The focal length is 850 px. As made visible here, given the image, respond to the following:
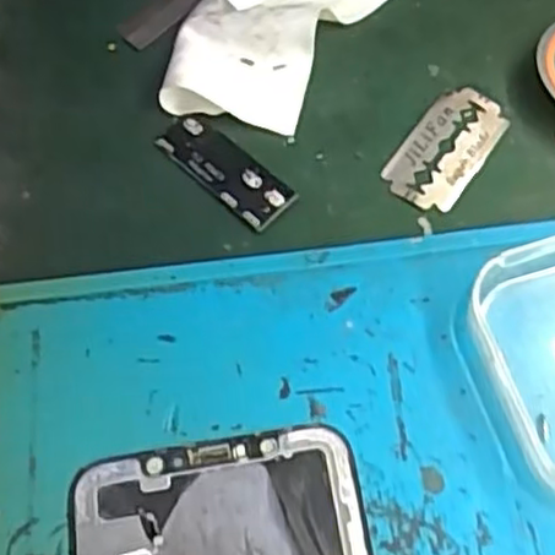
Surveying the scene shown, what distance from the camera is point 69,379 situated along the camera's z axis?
21.4 cm

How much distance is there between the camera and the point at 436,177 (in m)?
0.236

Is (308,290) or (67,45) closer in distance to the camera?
(308,290)

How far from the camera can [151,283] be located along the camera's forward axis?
22.4cm

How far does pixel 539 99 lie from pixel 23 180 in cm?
15.1

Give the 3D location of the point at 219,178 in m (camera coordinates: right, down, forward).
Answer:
(-0.016, -0.028, 0.239)

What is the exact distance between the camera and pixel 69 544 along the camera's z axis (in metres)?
0.197

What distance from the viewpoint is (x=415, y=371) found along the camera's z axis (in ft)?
0.693

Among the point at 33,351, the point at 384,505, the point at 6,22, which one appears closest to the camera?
the point at 384,505

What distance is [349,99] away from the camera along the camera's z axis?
25.1 cm

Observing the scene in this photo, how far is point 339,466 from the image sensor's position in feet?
0.657

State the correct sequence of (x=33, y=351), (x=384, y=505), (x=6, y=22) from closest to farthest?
(x=384, y=505)
(x=33, y=351)
(x=6, y=22)

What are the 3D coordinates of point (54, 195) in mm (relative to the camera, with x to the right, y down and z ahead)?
(-64, -23, 242)

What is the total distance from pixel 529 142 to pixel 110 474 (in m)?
0.147

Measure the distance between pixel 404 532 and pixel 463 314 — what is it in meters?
0.056

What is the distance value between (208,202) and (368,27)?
7.9 cm

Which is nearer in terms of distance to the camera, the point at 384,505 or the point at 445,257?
the point at 384,505

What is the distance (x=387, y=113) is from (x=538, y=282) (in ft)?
0.224

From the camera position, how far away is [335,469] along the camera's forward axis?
0.200 metres

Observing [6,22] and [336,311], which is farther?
[6,22]

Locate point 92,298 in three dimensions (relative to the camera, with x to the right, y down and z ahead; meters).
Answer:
(-0.049, 0.005, 0.224)

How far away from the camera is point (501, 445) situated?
20.3 cm

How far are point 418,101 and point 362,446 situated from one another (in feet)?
0.345
